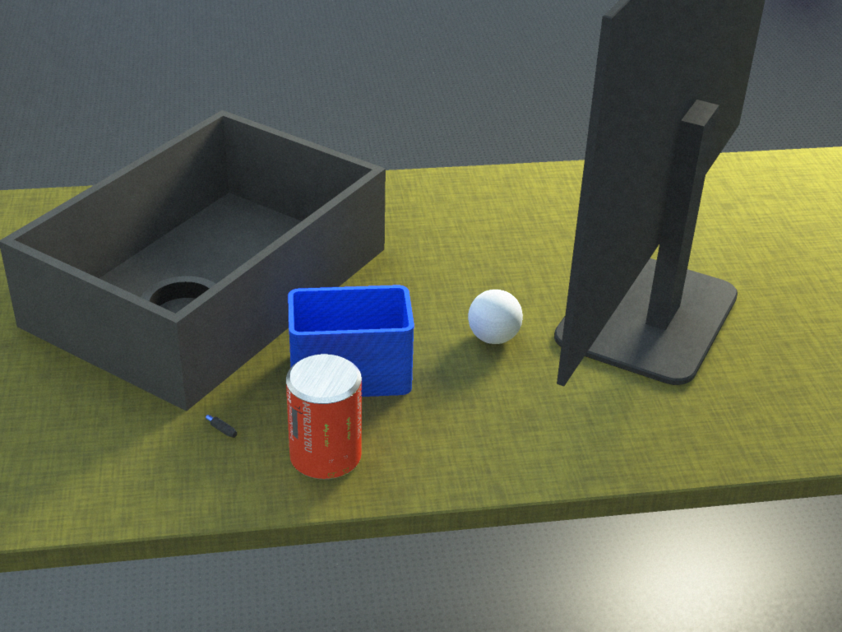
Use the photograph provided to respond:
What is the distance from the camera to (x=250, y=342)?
4.552 ft

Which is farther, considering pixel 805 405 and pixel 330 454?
pixel 805 405

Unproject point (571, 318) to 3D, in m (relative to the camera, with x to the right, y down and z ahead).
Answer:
(0.140, 0.003, 1.143)

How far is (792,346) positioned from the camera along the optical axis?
4.751 ft

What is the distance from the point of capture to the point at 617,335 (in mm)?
1439

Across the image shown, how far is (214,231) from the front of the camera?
1601mm

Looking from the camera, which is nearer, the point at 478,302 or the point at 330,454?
the point at 330,454

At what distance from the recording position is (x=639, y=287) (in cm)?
151.6

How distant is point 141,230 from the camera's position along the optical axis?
1.548 metres

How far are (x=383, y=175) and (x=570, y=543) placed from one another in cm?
80.1

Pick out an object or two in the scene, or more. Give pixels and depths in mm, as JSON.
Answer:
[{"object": "can", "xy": [324, 415], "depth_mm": 1193}, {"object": "plug", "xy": [222, 426], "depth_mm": 1294}]

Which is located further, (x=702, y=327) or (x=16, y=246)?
(x=702, y=327)

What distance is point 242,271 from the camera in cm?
133.0

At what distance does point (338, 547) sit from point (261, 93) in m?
1.615

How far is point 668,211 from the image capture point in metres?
1.361

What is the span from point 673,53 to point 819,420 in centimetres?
44.6

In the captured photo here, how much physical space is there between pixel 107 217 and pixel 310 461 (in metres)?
0.453

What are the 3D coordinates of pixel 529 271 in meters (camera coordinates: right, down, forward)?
(0.137, -0.057, 1.555)
